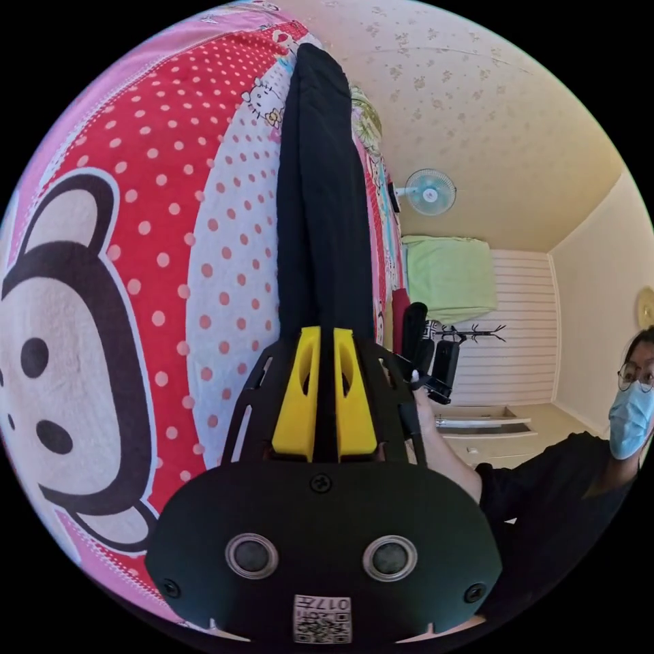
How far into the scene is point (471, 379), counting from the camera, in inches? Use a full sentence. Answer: From the viewpoint of this photo, point (471, 379) is 78 in away.
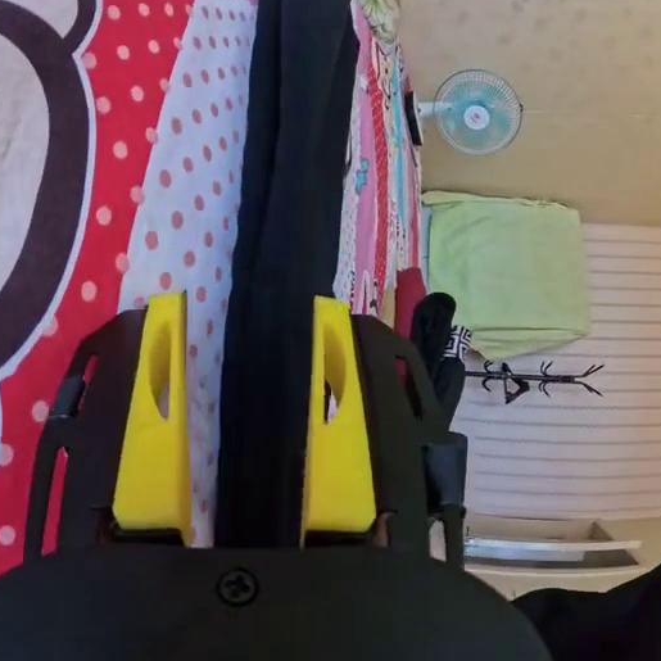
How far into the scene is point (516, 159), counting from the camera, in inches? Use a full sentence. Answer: From the viewpoint of this photo, point (516, 159) is 69 in away.
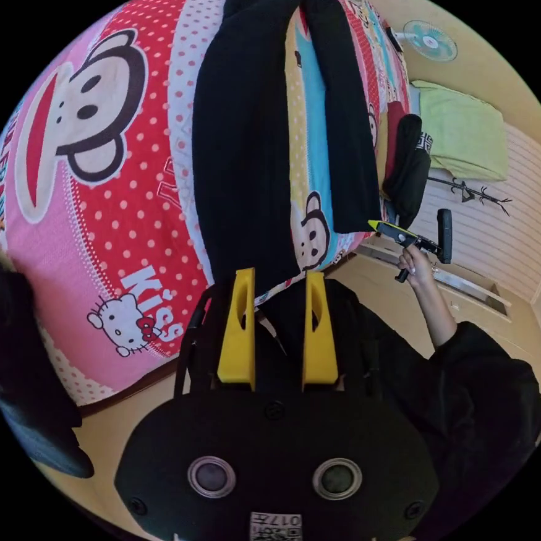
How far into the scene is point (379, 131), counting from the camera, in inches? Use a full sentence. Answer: From the viewpoint of this photo, point (379, 131) is 15 in away.
